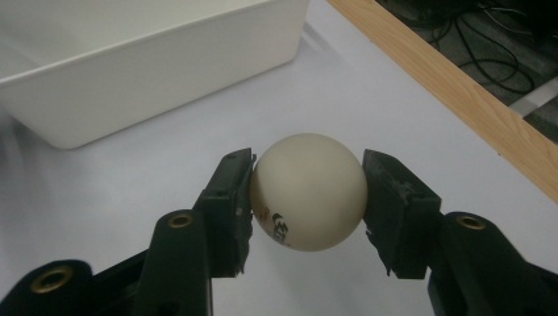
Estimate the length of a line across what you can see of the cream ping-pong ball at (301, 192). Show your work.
Actual size: about 3.7 cm
Opposite edges: (250, 192), (366, 192)
Size in the image = 366 - 250 = 116 px
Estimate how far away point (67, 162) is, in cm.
25.6
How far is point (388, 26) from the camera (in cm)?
42.6
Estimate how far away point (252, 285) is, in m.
0.221
